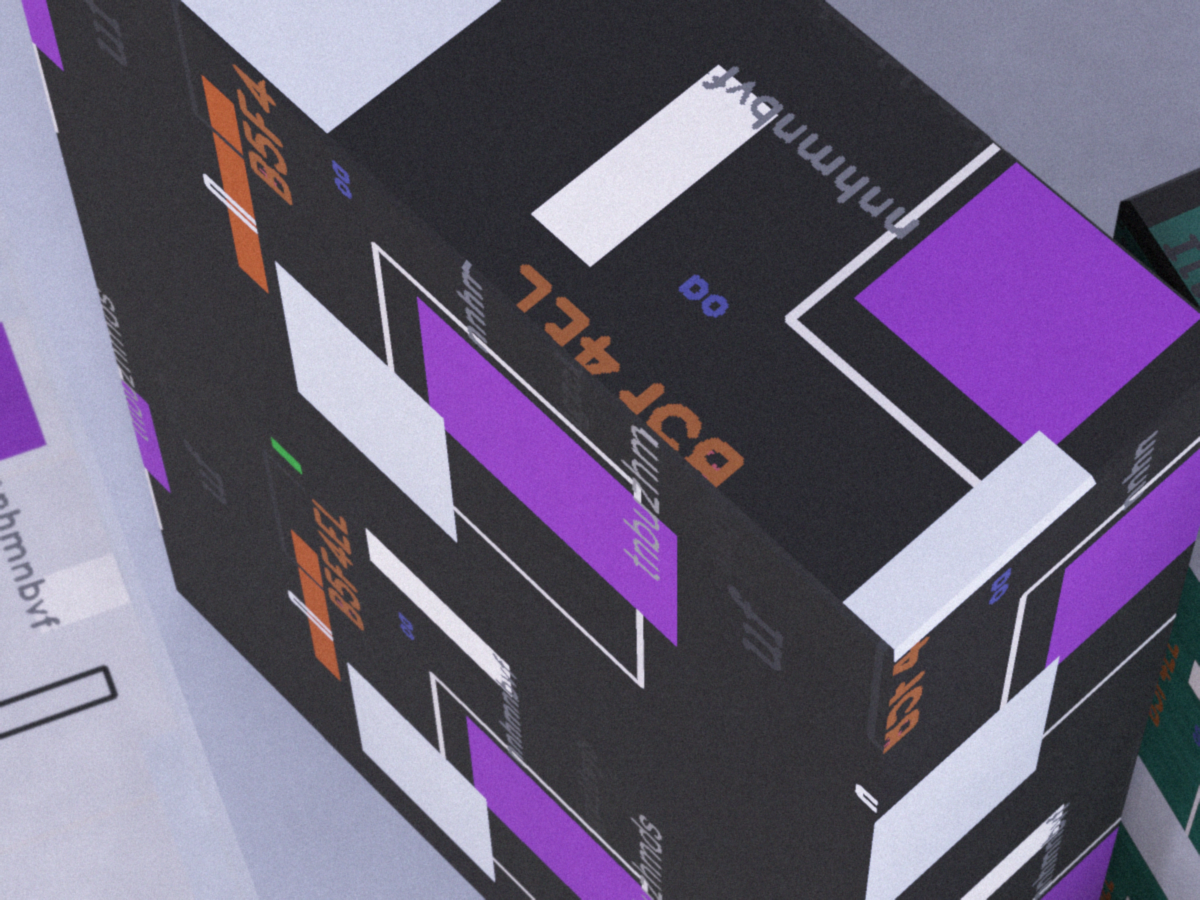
- pixel (1075,750) depth estimate: 47.5 centimeters
- pixel (1075,750) → pixel (591,549) length: 7.6 centimeters
- pixel (572,687) distance from lens: 48.6 centimeters
- proximity winner pixel (591,549) vs pixel (1103,185): pixel (591,549)
